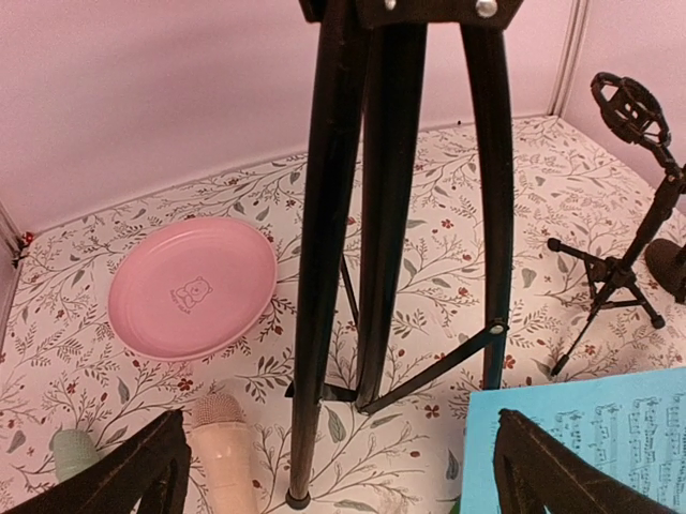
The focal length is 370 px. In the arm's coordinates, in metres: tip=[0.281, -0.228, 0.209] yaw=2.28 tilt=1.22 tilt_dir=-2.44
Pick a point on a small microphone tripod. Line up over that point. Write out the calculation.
Small microphone tripod: pixel (632, 112)
Where the gripper would land: (339, 501)
Offset right in the image: about 0.261 m
Offset up in the image: about 0.226 m
Image right, in the arm's axes = (cos(yaw), sin(yaw)) = (cos(2.28), sin(2.28)) = (-0.651, 0.759)
Image up, in the arm's axes = (-sin(yaw), cos(yaw)) = (-0.759, -0.651)
Move = offset right * image right + offset up * image up = 0.261 * (-0.651, 0.759) + 0.226 * (-0.759, -0.651) = (-0.341, 0.051) m
New position = tip + move = (0.281, -0.228) + (-0.341, 0.051) = (-0.060, -0.177) m
Distance to move = sqrt((-0.341)^2 + 0.051^2) = 0.345 m
Lined up before moving (within 0.02 m)? 0.345 >= 0.02, so no
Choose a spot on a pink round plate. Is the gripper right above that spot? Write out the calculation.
Pink round plate: pixel (194, 286)
Where the gripper would land: (339, 501)
Offset right in the image: about -0.162 m
Offset up in the image: about 0.215 m
Image right, in the arm's axes = (cos(yaw), sin(yaw)) = (cos(2.28), sin(2.28)) = (-0.651, 0.759)
Image up, in the arm's axes = (-sin(yaw), cos(yaw)) = (-0.759, -0.651)
Move = offset right * image right + offset up * image up = -0.162 * (-0.651, 0.759) + 0.215 * (-0.759, -0.651) = (-0.058, -0.263) m
New position = tip + move = (0.281, -0.228) + (-0.058, -0.263) = (0.223, -0.491) m
Distance to move = sqrt((-0.058)^2 + (-0.263)^2) = 0.269 m
Lined up (within 0.02 m)? 0.269 >= 0.02, so no
